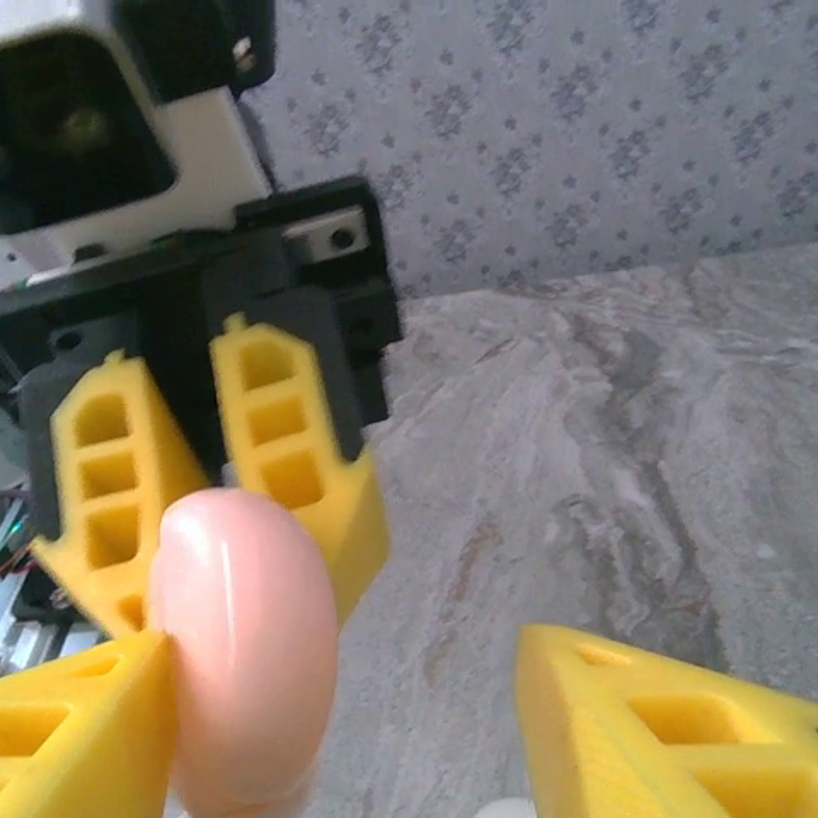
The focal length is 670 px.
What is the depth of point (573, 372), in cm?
53.6
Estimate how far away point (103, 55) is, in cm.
9.7
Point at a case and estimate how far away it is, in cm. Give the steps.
Position in the image: (241, 639)
Opposite edges: (178, 652), (338, 652)
Span in the image = 338 − 178 = 160 px
Actual span ≈ 2.1 cm
Depth = focal length × actual span / span in the image = 670 × 2.1 / 160 = 8.8 cm
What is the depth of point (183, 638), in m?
0.087
